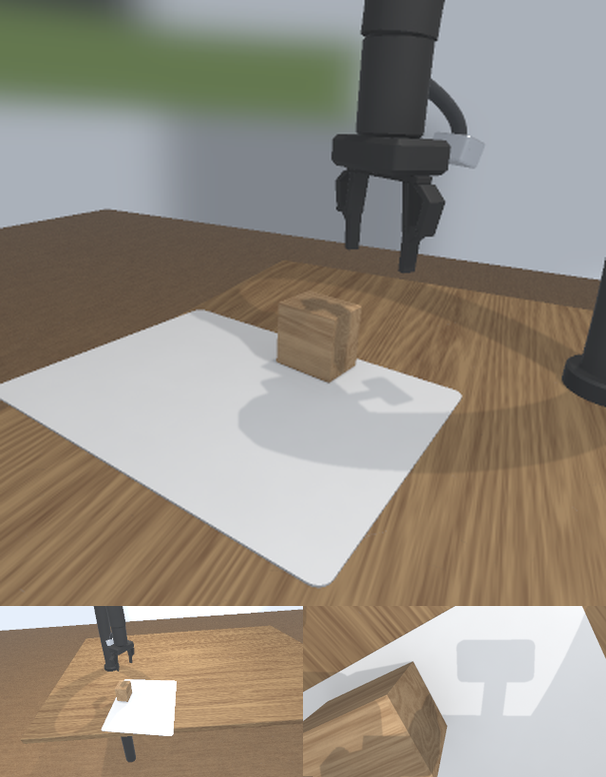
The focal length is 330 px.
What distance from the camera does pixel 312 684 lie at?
0.237 metres

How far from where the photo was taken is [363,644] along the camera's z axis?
22.5 cm

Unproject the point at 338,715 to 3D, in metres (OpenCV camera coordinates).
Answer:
(-0.058, 0.012, 0.167)

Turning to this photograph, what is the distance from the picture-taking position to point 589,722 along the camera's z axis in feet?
0.759

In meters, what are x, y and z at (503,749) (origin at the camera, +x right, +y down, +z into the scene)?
(0.036, 0.042, 0.242)

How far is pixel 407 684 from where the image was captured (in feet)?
0.631

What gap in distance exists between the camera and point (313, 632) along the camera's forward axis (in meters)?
0.225

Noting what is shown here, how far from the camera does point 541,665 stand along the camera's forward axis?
0.220 m

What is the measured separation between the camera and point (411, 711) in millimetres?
180

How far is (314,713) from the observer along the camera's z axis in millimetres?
211

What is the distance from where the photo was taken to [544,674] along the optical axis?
0.222 m
